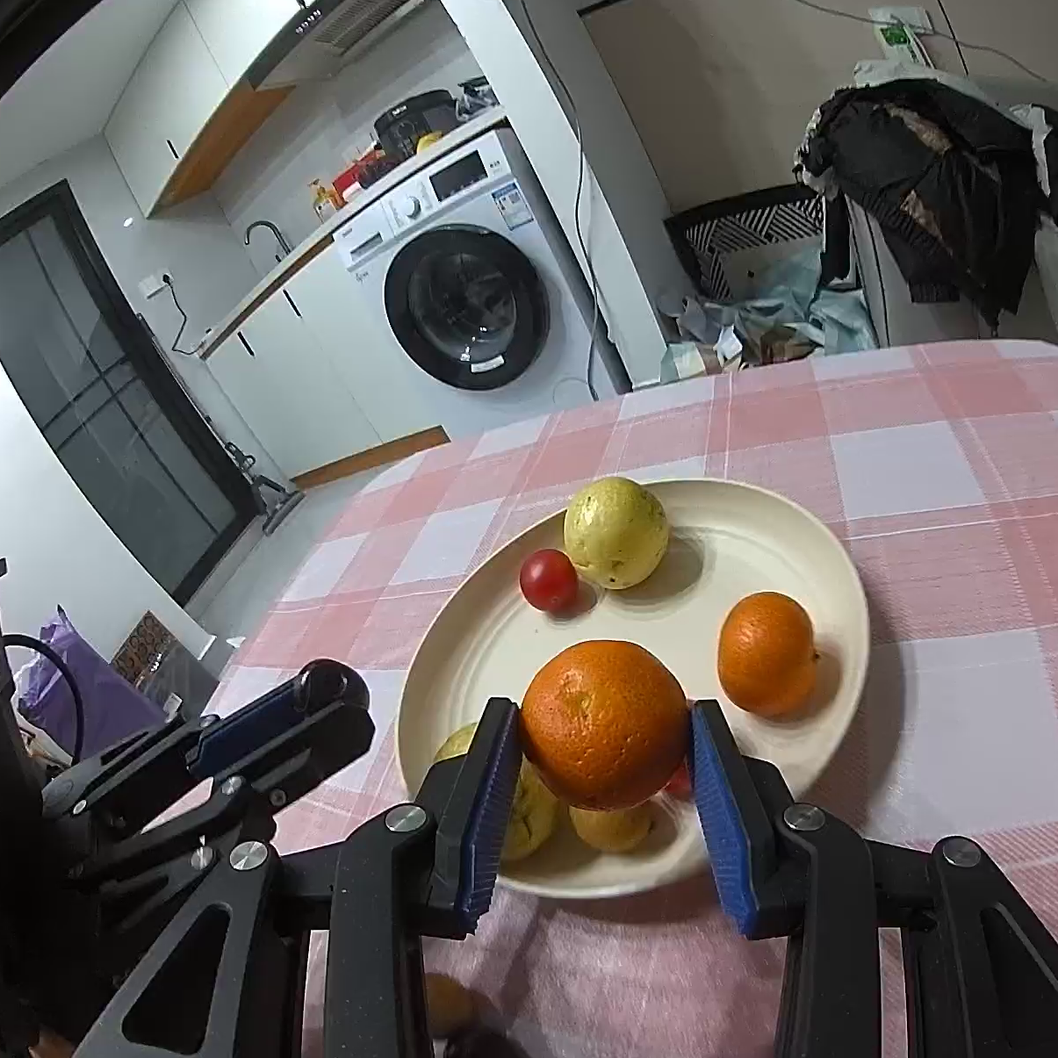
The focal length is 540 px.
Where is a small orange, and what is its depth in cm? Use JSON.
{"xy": [765, 653], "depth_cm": 15.7}
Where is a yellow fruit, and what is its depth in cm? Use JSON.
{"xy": [616, 531], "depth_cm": 22.4}
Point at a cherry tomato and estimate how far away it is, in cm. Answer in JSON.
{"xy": [549, 579], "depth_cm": 24.8}
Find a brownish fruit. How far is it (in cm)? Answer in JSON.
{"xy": [450, 1000], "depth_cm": 12.9}
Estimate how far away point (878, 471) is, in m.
0.245
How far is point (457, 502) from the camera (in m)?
0.402
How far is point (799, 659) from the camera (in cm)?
15.7
